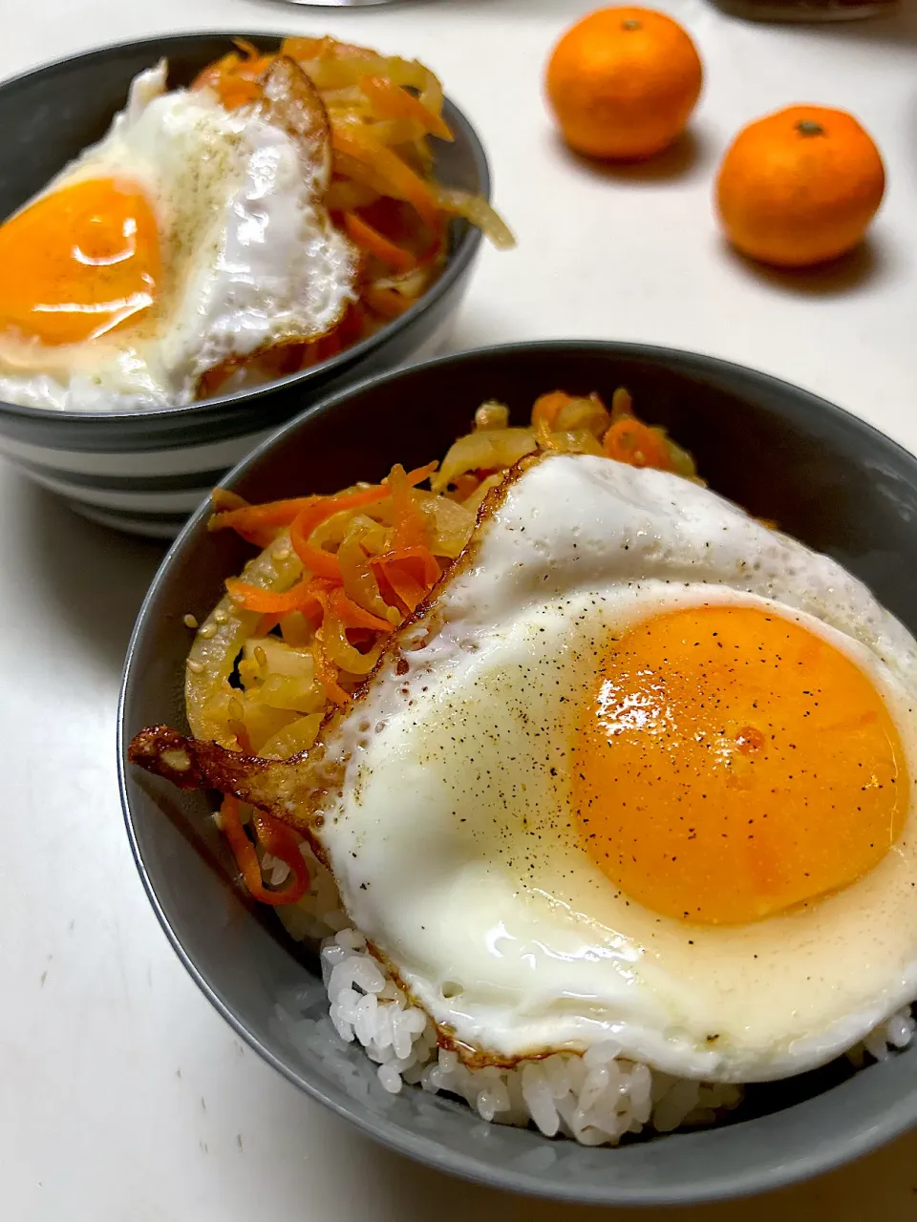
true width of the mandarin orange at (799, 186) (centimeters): 5.9
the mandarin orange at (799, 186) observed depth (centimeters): 47.0
